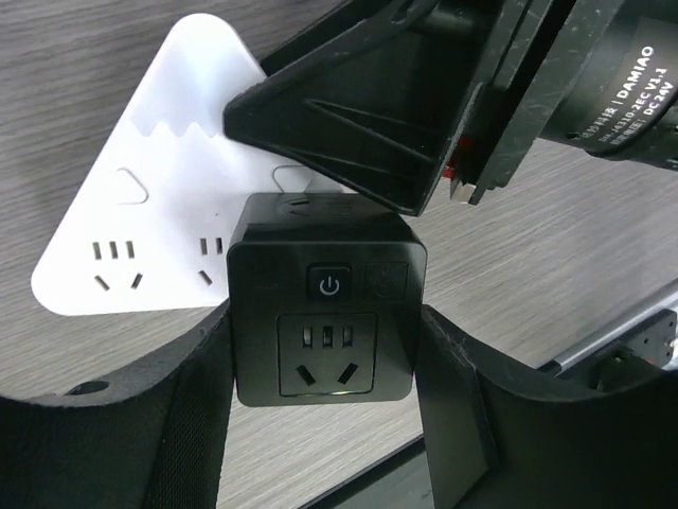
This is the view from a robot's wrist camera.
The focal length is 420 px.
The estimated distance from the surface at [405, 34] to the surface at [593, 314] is 36.4 cm.
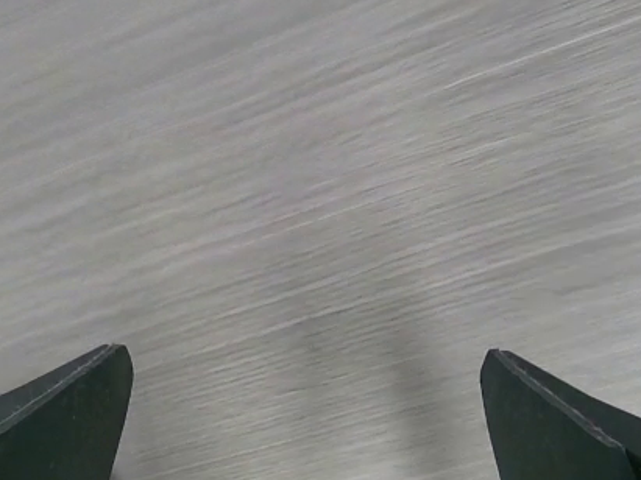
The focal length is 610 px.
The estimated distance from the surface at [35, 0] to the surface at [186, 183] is 15.8 cm.
